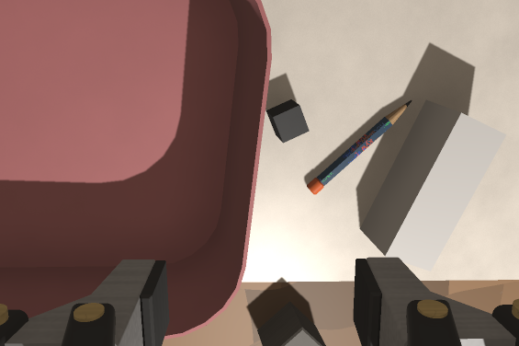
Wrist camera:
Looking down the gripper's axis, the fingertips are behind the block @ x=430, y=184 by 0.24 m.
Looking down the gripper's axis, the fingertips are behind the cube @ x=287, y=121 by 0.23 m.
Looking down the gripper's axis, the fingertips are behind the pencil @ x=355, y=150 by 0.26 m.
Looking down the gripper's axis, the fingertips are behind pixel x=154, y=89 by 0.23 m.
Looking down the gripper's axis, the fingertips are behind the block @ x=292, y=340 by 0.23 m.
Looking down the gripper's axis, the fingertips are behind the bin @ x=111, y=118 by 0.22 m.
